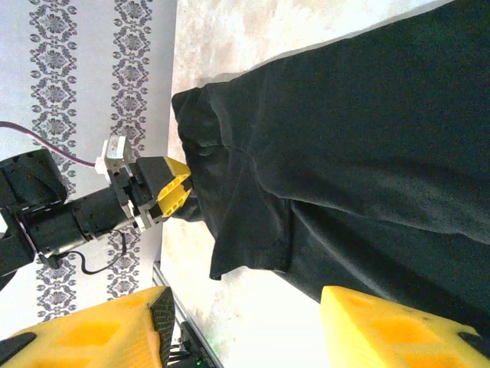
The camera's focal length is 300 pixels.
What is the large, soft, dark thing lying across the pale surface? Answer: It is a piece of dark cloth that looks like a garment.
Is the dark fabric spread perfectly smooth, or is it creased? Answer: Creased, with folds
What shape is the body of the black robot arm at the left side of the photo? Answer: Roughly cylindrical
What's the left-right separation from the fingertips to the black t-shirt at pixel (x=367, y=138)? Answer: My estimate is 9.1 centimetres right.
